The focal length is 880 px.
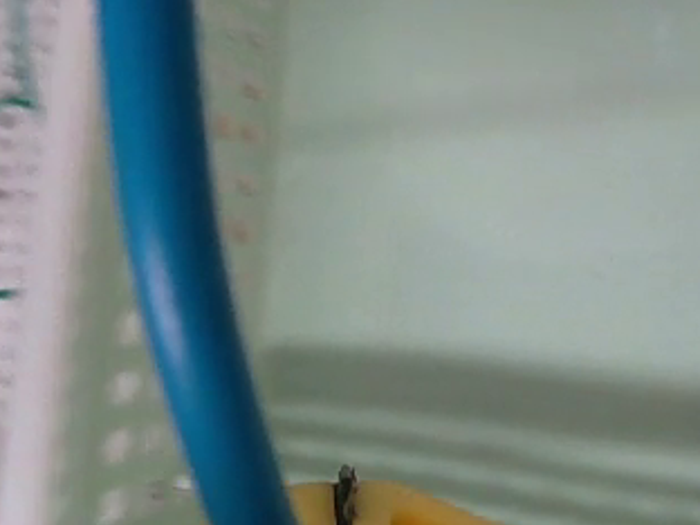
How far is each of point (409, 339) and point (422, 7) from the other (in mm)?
103

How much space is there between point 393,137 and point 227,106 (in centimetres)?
5.4

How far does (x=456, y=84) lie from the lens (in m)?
0.26

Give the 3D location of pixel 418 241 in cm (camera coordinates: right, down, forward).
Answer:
(2.0, -0.7, 26.5)

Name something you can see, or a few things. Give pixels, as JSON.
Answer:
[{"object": "blue cable", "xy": [158, 171]}]

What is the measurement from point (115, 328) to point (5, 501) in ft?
0.14

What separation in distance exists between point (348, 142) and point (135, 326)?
3.81 inches

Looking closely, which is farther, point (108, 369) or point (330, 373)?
point (330, 373)

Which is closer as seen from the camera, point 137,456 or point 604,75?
point 137,456

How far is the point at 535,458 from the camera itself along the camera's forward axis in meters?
0.25

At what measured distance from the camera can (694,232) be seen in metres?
0.24

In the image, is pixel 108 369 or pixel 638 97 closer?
pixel 108 369

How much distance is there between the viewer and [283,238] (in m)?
0.28

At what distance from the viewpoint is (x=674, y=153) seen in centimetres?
23.9

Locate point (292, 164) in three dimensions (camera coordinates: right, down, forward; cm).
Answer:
(-1.8, -3.2, 28.1)

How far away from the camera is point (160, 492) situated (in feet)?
0.76

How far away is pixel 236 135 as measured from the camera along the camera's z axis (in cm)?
25.5

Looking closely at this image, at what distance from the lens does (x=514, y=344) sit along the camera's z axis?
0.25m
